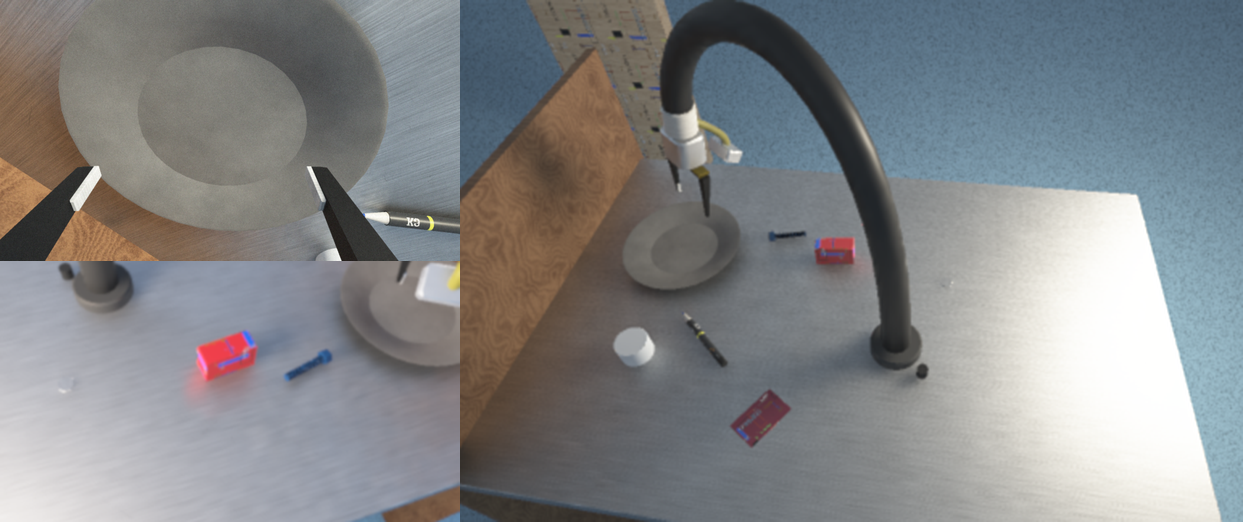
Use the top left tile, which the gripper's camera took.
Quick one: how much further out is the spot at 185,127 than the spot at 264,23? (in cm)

Something like 6.1 cm.

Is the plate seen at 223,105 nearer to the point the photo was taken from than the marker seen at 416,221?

yes

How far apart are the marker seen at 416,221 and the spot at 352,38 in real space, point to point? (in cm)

roughly 20.5 cm

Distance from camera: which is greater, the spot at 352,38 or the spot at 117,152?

The spot at 117,152 lies farther out.

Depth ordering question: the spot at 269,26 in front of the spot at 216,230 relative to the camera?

yes

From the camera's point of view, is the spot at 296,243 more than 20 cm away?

yes

